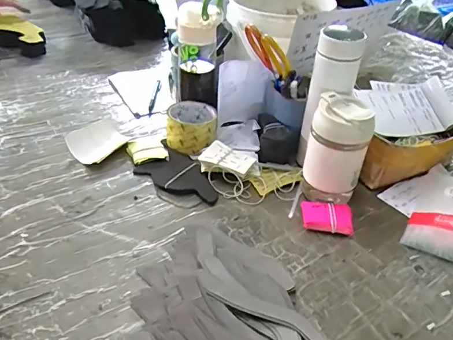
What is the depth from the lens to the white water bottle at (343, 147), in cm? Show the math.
Edge pixels: (349, 94), (326, 201)
Actual size across the view ≈ 16.1 cm
Apparent size = √((349 − 326)² + (201 − 94)²) = 109 px
Focal length ≈ 410 px
Depth = focal length × actual size / apparent size = 410 × 16.1 / 109 = 60.6 cm
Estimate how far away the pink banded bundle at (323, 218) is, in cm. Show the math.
Edge pixels: (302, 217), (352, 220)
Actual size across the view ≈ 7.3 cm
Apparent size = √((352 − 302)² + (220 − 217)²) = 50 px
Depth = focal length × actual size / apparent size = 410 × 7.3 / 50 = 59.9 cm
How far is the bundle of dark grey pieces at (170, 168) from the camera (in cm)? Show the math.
Edge pixels: (152, 161), (214, 204)
Actual size across the view ≈ 12.4 cm
Apparent size = √((214 − 152)² + (204 − 161)²) = 75 px
Depth = focal length × actual size / apparent size = 410 × 12.4 / 75 = 67.8 cm
